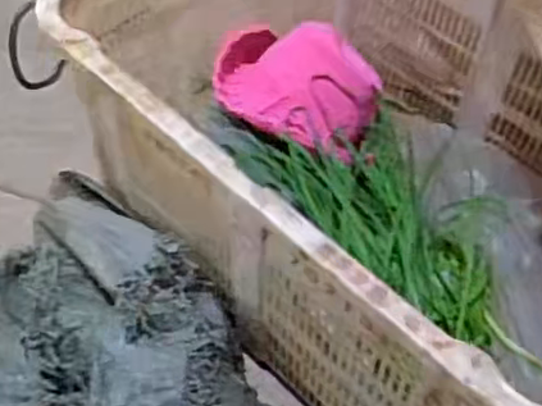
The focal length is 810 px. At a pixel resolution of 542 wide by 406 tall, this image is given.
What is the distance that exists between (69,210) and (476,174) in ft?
1.566

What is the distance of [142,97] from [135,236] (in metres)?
0.190

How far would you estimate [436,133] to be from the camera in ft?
3.392

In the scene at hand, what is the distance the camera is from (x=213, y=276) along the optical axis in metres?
0.966

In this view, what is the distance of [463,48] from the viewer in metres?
1.111

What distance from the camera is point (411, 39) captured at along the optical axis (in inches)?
45.83

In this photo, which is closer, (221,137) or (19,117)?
(221,137)

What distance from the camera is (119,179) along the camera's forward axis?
3.292ft

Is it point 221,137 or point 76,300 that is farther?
point 221,137

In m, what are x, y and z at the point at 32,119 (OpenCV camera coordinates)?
(-0.370, -0.129, 1.241)

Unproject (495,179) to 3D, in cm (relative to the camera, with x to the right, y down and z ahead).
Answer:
(27.2, -2.9, 100.5)

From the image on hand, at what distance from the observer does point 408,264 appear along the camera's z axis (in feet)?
3.002

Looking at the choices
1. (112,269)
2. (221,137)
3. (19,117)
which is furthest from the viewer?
(19,117)

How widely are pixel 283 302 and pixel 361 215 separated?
159 millimetres

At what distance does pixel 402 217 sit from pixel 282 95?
221 millimetres

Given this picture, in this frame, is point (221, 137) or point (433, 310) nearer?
point (433, 310)

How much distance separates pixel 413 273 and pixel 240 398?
0.236 meters

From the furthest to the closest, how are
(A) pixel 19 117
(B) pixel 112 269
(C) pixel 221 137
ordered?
1. (A) pixel 19 117
2. (C) pixel 221 137
3. (B) pixel 112 269

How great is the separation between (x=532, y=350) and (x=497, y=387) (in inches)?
13.62

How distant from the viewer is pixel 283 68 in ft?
3.522

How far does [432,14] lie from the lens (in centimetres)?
112.1

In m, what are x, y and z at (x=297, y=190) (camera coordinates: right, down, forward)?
(0.031, -0.016, 0.948)

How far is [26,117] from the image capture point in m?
1.245
